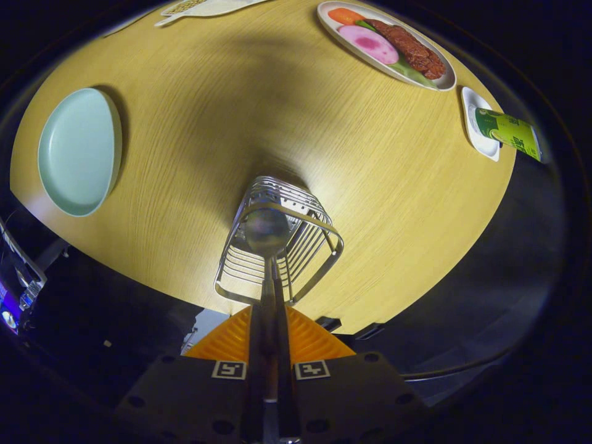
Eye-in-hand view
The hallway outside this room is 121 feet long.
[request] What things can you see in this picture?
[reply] I can see a wood-grain table, a pale green dish, a plate with food on it, a green cylindrical container by a small white dish, a metal wire basket, a utensil held by a gripper, part of a light-colored item at the top edge, and two black-and-white marker tags.
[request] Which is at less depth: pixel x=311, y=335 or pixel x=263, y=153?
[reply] pixel x=311, y=335
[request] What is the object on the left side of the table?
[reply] It is a pale mint-green dish that looks like a bowl or plate.
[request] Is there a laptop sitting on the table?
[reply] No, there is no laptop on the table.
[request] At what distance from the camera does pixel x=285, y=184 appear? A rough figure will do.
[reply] approximately 0.19 meters
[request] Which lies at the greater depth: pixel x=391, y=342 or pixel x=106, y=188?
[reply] pixel x=391, y=342
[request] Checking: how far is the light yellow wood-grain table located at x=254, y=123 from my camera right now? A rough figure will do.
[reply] approximately 0.17 meters
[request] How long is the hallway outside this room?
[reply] The hallway outside this room is 121 feet long.
